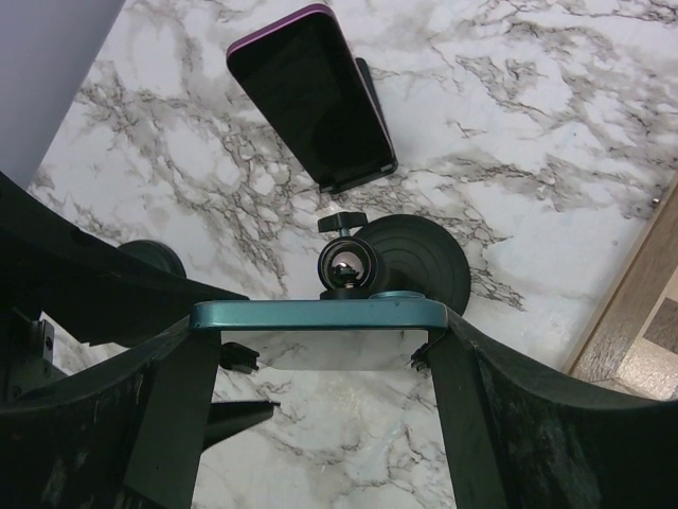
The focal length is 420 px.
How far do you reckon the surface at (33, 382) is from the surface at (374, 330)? about 12.8 centimeters
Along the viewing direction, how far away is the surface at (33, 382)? about 14.8 centimeters
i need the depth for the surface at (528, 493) about 7.1 centimeters
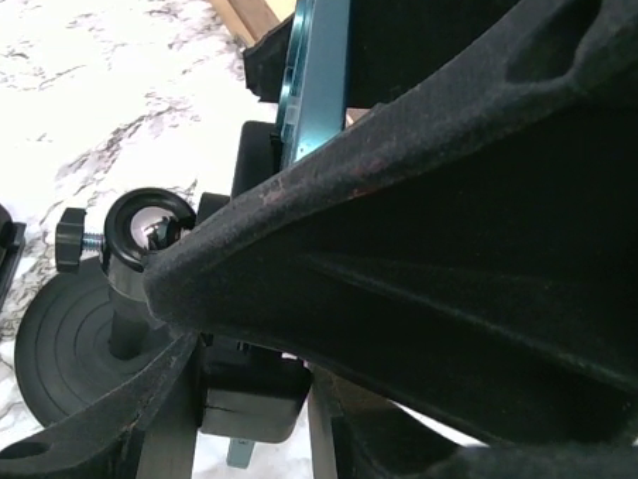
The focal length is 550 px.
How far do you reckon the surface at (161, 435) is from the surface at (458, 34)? about 11.2 centimeters
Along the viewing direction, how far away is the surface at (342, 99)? about 9.1 centimeters
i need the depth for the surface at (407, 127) about 6.3 centimeters
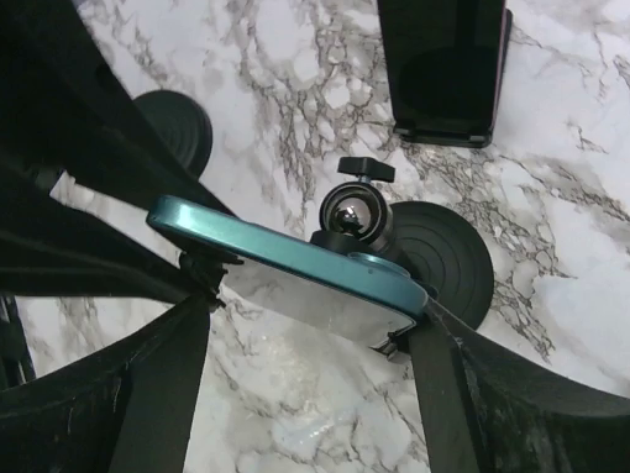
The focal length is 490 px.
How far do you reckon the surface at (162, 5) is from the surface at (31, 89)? about 41.0 centimeters
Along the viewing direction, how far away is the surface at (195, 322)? about 13.6 centimeters
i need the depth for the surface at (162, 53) about 48.5 centimeters
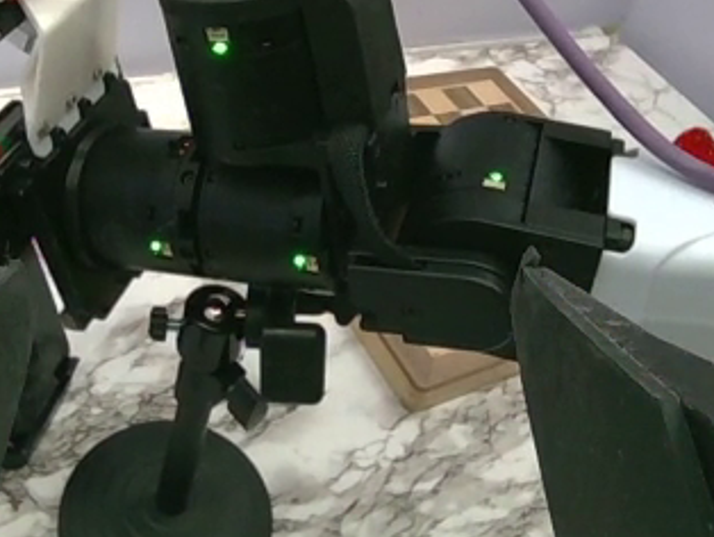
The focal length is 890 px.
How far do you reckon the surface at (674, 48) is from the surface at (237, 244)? about 84.3 centimeters
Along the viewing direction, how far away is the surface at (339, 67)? about 25.5 centimeters
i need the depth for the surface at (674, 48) about 99.8 centimeters
